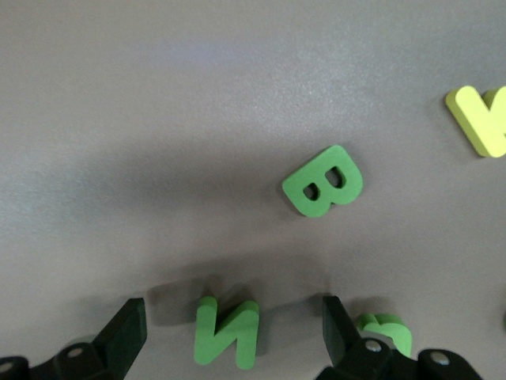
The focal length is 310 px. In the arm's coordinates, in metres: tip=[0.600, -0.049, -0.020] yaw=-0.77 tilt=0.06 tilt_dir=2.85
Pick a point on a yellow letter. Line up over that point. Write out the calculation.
Yellow letter: at (480, 119)
Where the gripper would land: (234, 302)
Error right in the image ≈ 0.106 m
Error up in the image ≈ 0.093 m
Image right, in the arm's axes = (cos(yaw), sin(yaw)) = (cos(-0.77), sin(-0.77)) = (0.718, -0.696)
Image up, in the arm's axes = (-sin(yaw), cos(yaw)) = (0.696, 0.718)
Move = error right · image right + error up · image up = 0.106 · (0.718, -0.696) + 0.093 · (0.696, 0.718) = (0.141, -0.007) m
Target = tip + move = (0.600, -0.049) + (0.141, -0.007) = (0.741, -0.056) m
Length of the move = √(0.141² + (-0.007)²) = 0.141 m
Already lined up (within 0.02 m)? 0.141 ≥ 0.02, so no
